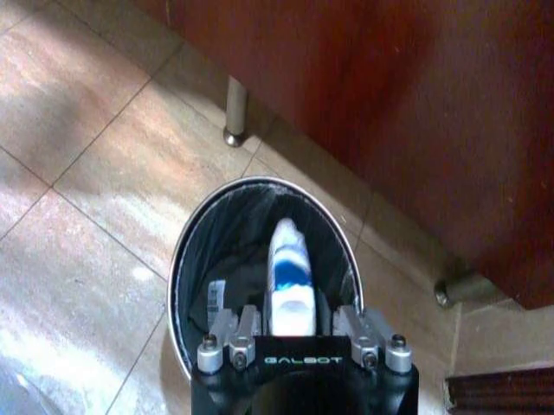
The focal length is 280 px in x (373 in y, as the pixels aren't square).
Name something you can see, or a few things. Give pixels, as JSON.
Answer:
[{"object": "round black trash bin", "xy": [186, 251]}, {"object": "white-blue mini tube", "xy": [288, 275]}]

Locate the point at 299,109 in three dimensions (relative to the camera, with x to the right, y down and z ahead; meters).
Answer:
(0.033, -0.137, 0.493)

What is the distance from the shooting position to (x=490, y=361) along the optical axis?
560mm

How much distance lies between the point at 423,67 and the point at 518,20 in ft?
0.31

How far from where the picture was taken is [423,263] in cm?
72.2

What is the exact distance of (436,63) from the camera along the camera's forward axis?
1.153 feet

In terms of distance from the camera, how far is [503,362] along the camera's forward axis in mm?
533

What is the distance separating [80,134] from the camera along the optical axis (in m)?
0.62

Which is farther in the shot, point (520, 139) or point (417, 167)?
point (417, 167)

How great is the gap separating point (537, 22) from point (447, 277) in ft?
1.75

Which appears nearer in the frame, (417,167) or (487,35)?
(487,35)

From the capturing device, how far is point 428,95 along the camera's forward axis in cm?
37.8

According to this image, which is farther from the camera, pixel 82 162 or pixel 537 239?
pixel 82 162

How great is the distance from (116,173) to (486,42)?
670 millimetres

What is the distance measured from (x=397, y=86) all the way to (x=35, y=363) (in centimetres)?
67.0

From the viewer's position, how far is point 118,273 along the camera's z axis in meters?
0.55

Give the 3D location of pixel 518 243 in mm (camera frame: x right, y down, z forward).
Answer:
(380, 36, 448)

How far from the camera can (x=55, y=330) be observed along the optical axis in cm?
49.7
